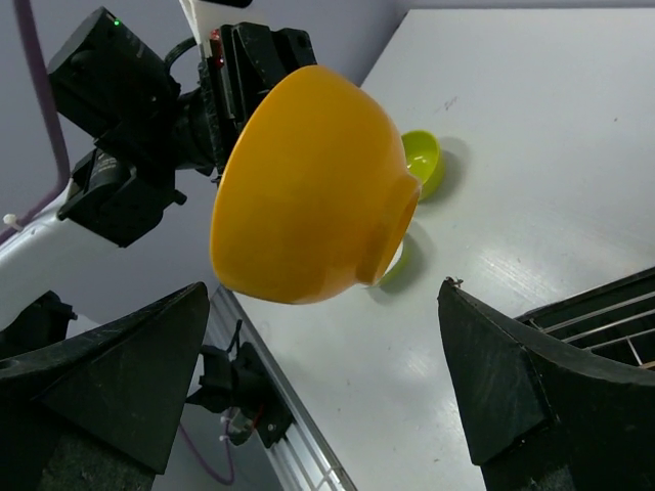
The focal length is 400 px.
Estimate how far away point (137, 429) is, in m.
0.099
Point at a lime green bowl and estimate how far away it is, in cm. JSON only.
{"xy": [422, 161], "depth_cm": 62.1}
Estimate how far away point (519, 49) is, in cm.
59.0
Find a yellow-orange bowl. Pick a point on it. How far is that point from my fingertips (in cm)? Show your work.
Where the fingertips would meet: at (321, 293), depth: about 14.9 cm
Yellow-orange bowl: at (307, 194), depth: about 13.8 cm
Forward = object depth - fingertip depth = 13.8 - 14.9 = -1.1 cm
Right of the fingertips: about -0.4 cm
Down from the fingertips: about -3.5 cm
Straight-line distance = sqrt(forward^2 + right^2 + down^2) = sqrt((-1.1)^2 + (-0.4)^2 + (-3.5)^2) = 3.7 cm
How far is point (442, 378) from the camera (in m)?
0.491
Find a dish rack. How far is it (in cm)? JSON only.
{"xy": [614, 307], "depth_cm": 36.5}
